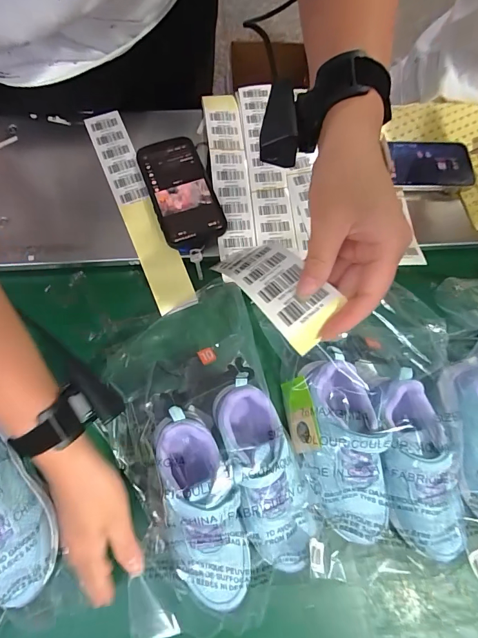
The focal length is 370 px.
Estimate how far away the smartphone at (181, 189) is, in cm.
50.1
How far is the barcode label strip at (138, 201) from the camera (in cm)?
51.1
